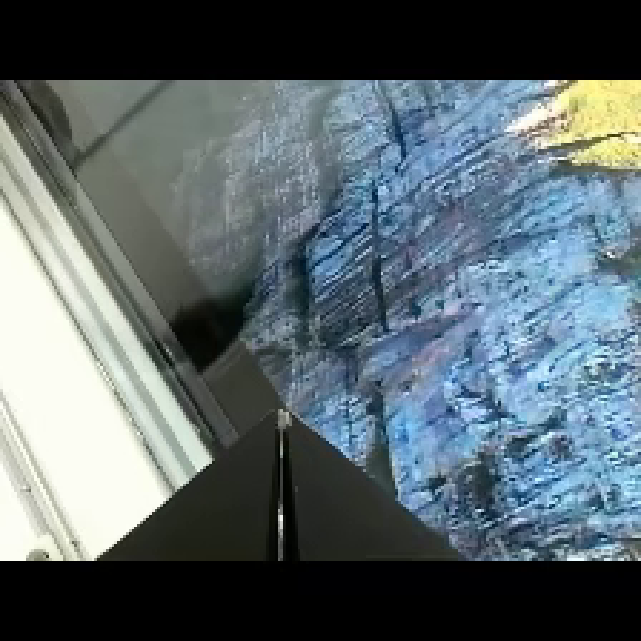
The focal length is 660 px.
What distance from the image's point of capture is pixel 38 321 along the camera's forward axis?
22.57 inches

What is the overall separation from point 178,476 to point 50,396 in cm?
14.0

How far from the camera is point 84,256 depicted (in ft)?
1.904

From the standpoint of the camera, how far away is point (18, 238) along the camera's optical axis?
0.600 meters

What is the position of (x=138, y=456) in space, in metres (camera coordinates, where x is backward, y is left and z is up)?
(-0.516, 0.110, -0.079)

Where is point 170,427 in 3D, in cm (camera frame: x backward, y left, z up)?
(-50.9, 8.4, -5.6)

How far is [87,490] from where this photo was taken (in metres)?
0.524

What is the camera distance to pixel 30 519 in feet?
1.732

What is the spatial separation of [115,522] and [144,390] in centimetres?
10.6

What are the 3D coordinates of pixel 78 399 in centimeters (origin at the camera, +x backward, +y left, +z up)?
(-54.4, 16.6, -3.6)

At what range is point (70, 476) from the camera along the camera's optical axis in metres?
0.532

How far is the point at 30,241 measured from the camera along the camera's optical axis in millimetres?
603

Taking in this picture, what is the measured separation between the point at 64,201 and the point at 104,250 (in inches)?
2.68

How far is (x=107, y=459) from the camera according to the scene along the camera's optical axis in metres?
0.524

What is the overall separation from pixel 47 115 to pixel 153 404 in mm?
338

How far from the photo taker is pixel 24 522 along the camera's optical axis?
0.532 meters

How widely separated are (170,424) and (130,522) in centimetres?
8.0

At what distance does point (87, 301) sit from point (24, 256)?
8.4 centimetres
